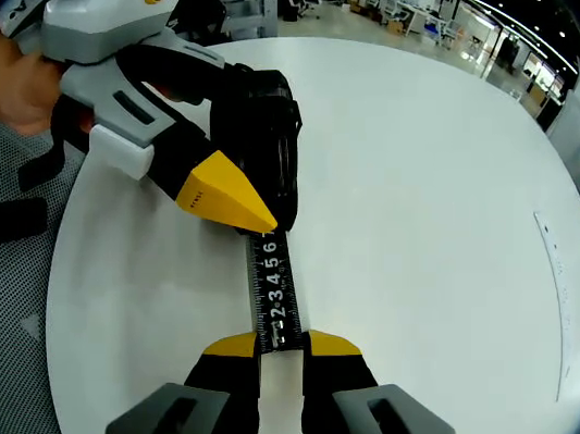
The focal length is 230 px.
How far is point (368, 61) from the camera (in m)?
0.297
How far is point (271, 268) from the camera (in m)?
0.120
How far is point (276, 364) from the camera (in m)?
0.116
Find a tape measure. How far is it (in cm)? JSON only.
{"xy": [273, 297], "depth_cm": 11.3}
